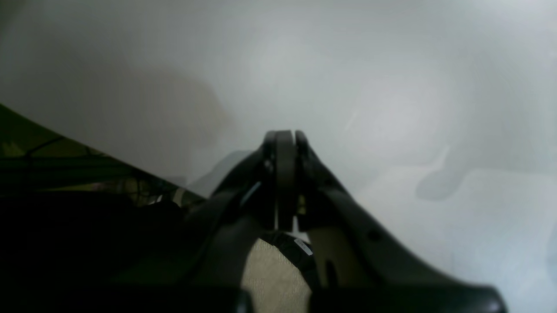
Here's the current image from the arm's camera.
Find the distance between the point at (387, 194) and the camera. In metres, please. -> approx. 0.157 m
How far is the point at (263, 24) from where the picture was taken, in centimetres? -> approx. 16.5 cm
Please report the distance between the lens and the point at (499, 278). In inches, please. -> approx. 5.9 in
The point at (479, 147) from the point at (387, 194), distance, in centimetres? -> approx. 6.7 cm
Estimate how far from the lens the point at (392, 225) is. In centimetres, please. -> approx. 15.7 cm
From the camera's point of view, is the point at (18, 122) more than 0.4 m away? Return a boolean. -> true
